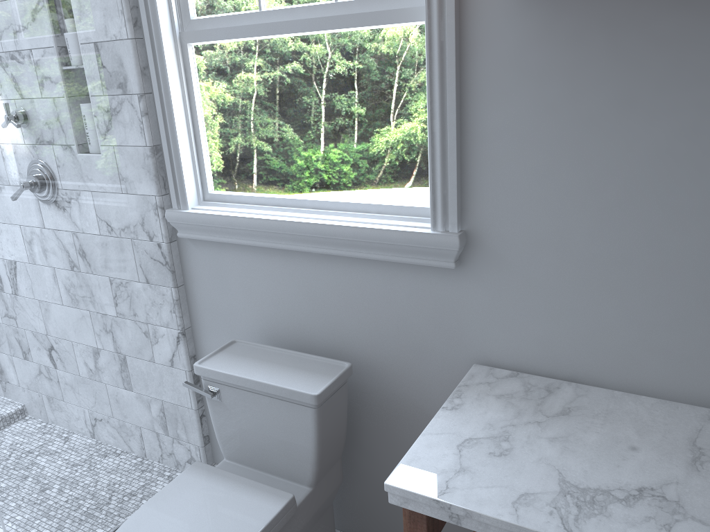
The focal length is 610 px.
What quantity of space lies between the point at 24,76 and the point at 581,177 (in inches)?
177

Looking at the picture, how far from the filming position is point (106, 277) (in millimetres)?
4374

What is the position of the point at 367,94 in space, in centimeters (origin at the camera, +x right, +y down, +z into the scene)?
(28, -374, 1338)

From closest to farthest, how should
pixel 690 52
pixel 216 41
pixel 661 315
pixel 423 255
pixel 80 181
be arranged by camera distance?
1. pixel 690 52
2. pixel 661 315
3. pixel 423 255
4. pixel 216 41
5. pixel 80 181

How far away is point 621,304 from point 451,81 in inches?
25.6

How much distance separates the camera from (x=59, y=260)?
14.2 feet

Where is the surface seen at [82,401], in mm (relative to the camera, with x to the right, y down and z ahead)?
(-1871, 932, 4227)

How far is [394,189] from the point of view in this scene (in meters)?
2.79

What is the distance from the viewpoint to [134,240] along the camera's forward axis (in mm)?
4527

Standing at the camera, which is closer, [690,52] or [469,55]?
[690,52]

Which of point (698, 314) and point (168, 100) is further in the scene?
point (168, 100)

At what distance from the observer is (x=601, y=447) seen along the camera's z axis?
128cm

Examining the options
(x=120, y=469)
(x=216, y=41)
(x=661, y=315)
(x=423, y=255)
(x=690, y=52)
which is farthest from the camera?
(x=120, y=469)

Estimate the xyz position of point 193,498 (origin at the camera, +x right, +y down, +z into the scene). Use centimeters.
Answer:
(-44, 63, 167)

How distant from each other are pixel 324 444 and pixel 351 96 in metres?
12.4

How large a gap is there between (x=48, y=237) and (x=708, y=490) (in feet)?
14.1

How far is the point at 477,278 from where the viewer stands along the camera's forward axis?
5.20ft

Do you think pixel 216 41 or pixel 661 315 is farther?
pixel 216 41

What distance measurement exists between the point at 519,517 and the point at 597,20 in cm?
99

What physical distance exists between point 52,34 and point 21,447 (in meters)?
3.02

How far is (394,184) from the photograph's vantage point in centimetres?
1363

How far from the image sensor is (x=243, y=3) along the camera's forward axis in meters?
13.3

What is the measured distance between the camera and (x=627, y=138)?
1308 mm
